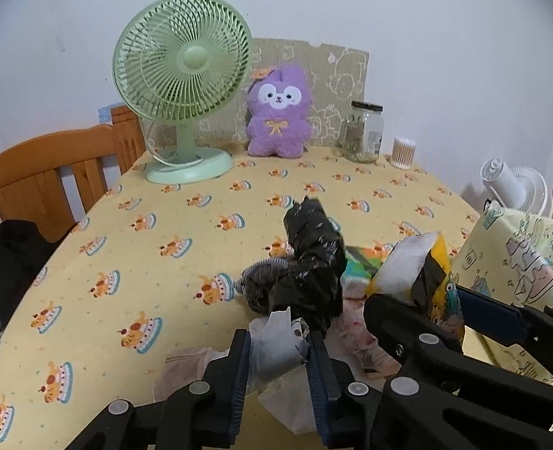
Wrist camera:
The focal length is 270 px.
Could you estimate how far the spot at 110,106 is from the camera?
Approx. 0.548 m
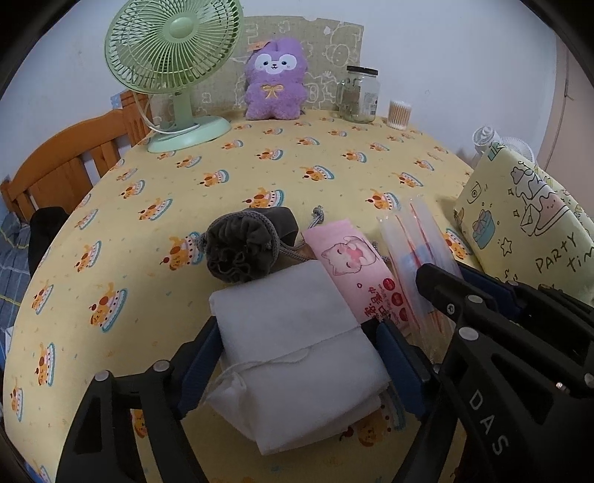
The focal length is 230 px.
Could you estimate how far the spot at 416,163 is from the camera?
Approx. 0.300 m
